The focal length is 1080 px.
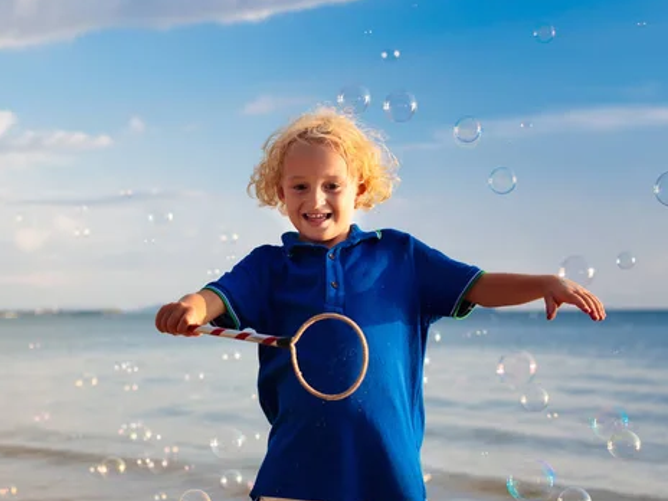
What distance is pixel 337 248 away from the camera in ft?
9.46

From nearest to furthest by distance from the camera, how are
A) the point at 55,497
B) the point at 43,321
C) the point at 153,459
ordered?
the point at 55,497, the point at 153,459, the point at 43,321

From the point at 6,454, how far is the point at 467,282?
662cm

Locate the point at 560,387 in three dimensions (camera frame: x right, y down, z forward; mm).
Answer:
(3007, 1824, 14247)

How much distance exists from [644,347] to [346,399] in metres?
21.7

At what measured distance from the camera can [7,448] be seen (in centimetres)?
890

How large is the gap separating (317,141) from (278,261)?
0.35 metres

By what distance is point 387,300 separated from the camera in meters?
2.86

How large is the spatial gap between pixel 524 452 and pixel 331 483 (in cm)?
613

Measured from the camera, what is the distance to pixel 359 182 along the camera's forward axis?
10.1ft

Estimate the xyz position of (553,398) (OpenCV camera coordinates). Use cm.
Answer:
(261, 175, 1277)

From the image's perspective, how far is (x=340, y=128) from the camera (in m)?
3.03

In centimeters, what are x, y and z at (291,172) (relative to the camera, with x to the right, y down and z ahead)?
(-11, -21, 292)

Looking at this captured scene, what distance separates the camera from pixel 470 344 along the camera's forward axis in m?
24.3

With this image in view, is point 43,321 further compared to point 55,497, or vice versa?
point 43,321

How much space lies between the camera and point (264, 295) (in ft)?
9.63

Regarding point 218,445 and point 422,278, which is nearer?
point 422,278

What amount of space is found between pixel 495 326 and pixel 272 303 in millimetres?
35547

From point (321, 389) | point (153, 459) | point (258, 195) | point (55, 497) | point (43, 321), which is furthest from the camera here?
point (43, 321)

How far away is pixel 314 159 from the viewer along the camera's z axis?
2902 millimetres

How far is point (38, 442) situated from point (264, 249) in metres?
6.77

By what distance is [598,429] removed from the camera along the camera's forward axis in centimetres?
570

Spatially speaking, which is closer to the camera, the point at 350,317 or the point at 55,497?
the point at 350,317
